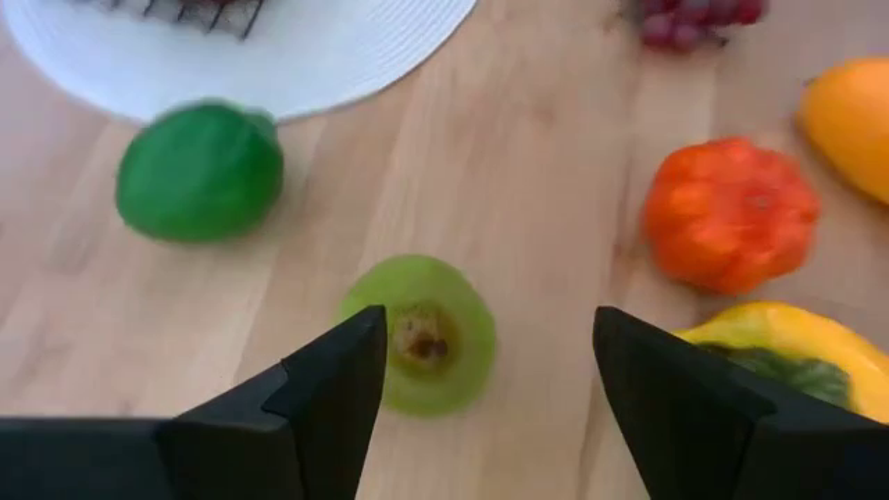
**Determine the axial distance between the fingertips and the green apple at pixel (421, 334). Measure in inches. Just the number.**
1.7

**How much left-right adjustment before the fingers are lined up with the green apple at pixel (421, 334) in inches?**
0.8 to the left

**How far up or down in the gripper frame must the TCP shift to be aligned with the green apple at pixel (421, 334) in inches?**
1.0 down

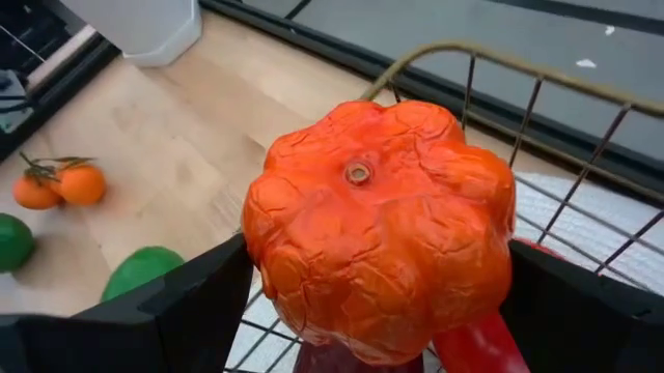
**How far up or down in the gripper frame must the TCP shift to be aligned with the pepper in inches?**
0.8 up

